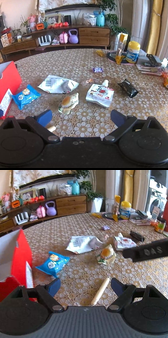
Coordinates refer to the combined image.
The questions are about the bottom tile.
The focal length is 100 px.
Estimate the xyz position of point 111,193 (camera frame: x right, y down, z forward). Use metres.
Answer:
(0.473, -1.067, 1.414)

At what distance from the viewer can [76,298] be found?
20.7 centimetres

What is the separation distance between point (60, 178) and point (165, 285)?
6.288 feet

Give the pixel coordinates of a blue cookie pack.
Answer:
(53, 263)

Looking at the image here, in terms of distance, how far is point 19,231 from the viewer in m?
0.264

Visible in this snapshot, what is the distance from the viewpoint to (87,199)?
146.0cm

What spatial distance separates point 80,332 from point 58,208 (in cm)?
167.0

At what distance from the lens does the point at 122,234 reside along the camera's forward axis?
406mm

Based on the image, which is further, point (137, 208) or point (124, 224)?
point (137, 208)

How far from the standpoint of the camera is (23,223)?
1470mm

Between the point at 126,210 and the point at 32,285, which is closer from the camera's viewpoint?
the point at 32,285

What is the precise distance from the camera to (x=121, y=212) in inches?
20.10

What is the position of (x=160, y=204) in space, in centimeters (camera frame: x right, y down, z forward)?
(161.5, -105.8, 137.0)

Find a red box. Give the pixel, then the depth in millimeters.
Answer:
(19, 258), 192 millimeters

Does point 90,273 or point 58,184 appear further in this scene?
point 58,184

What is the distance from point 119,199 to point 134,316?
20.98 inches

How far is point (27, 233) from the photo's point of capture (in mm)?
455

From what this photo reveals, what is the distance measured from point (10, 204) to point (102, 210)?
1.876m

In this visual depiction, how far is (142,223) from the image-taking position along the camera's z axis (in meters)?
0.493

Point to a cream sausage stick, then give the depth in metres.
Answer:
(100, 291), 0.206 metres
